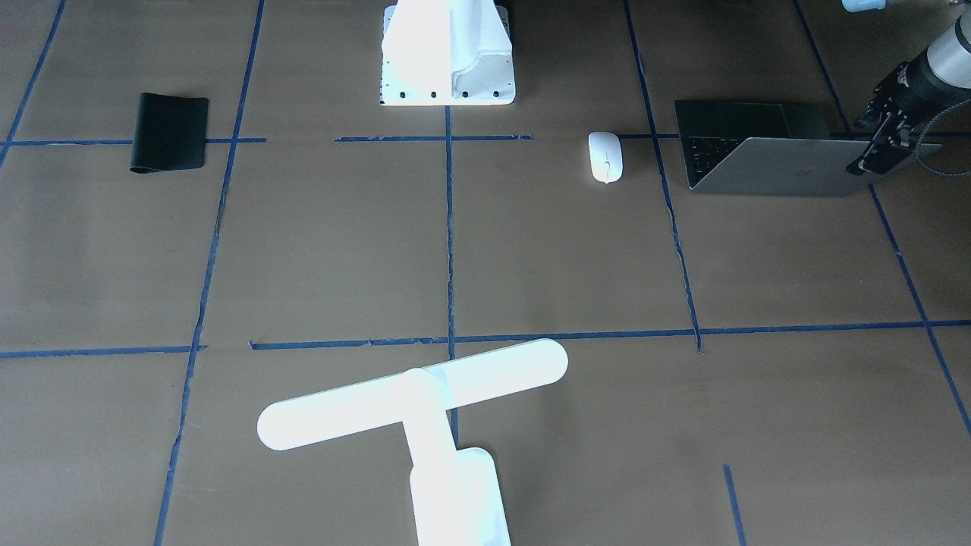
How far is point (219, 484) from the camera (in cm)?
73.5
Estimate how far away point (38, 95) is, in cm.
99.4
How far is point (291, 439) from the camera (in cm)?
44.3
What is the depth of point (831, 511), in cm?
75.6
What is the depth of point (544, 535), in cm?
72.5
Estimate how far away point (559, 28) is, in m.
1.128
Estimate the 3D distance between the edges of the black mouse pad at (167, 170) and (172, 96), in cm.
16.0
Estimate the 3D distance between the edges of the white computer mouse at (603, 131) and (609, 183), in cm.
10.5
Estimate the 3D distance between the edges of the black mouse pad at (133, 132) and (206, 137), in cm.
13.2
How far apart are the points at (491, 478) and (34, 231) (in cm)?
86.2
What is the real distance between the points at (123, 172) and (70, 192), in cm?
9.3
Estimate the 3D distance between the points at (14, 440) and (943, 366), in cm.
142.6
